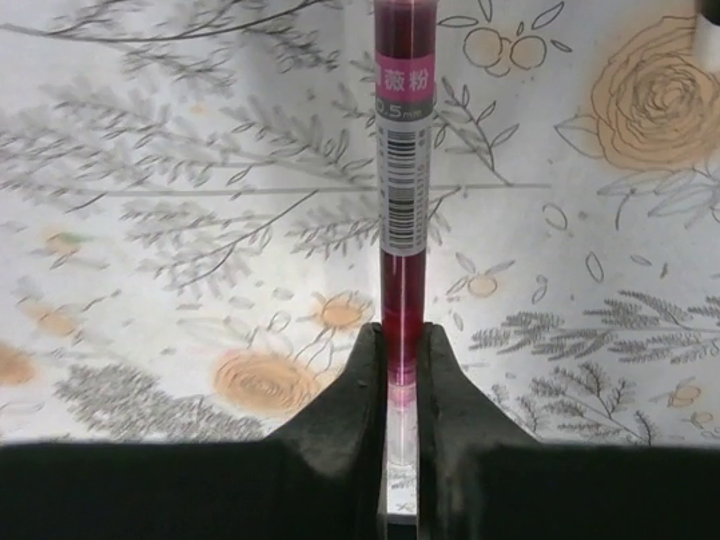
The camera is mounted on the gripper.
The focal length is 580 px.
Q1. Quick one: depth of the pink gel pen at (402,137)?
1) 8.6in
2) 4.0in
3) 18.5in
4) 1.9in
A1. 2

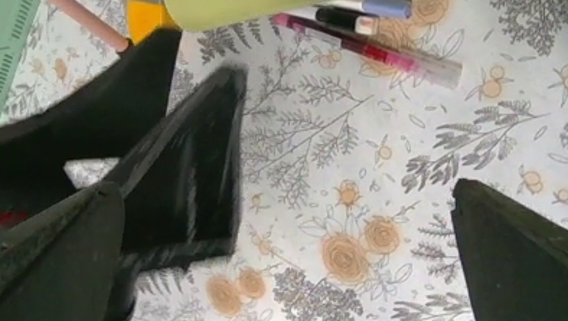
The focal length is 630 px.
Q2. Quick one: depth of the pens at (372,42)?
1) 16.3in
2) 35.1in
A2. 1

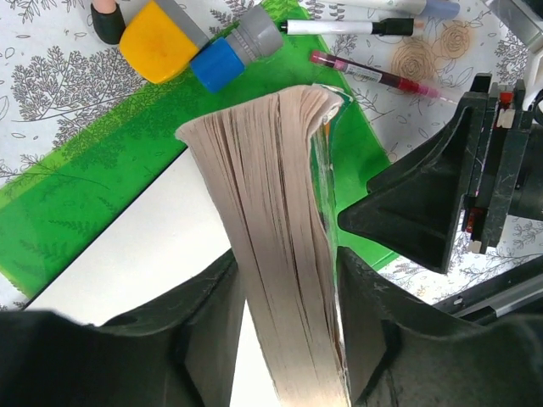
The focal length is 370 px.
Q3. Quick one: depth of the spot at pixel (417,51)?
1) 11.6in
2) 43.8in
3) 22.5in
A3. 1

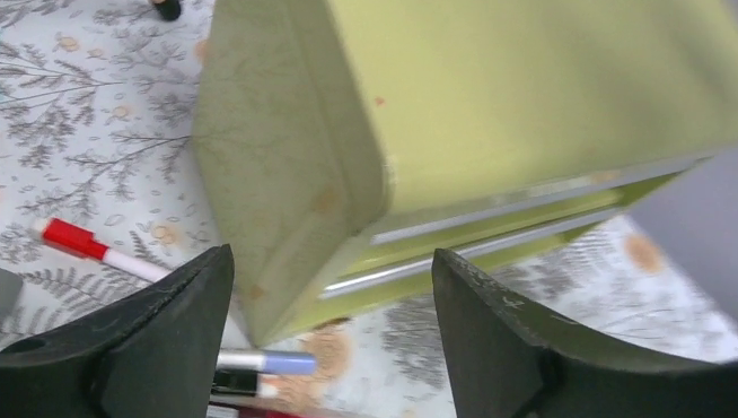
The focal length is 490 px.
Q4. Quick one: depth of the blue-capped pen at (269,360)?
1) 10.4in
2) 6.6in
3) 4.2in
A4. 1

